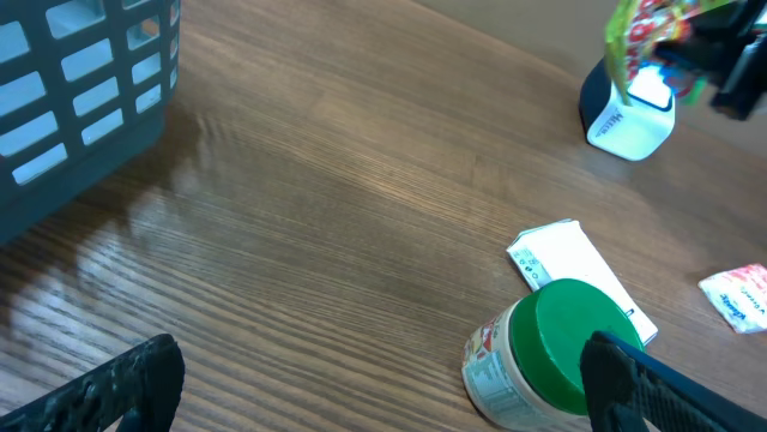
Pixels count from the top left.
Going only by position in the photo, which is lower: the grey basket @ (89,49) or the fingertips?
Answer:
In the photo, the fingertips appear lower than the grey basket @ (89,49).
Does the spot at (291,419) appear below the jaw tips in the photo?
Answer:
Yes.
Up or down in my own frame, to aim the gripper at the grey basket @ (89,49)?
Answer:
Move up.
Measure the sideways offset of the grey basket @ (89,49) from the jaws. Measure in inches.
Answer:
Just about 5.3in left.
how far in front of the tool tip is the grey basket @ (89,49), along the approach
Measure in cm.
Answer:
About 11.9cm, forward only.
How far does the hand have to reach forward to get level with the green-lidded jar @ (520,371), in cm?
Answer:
7.1cm from the fingertips.
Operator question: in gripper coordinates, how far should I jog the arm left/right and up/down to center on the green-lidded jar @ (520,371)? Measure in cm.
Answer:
The gripper should go 7.0cm right and 8.4cm down.
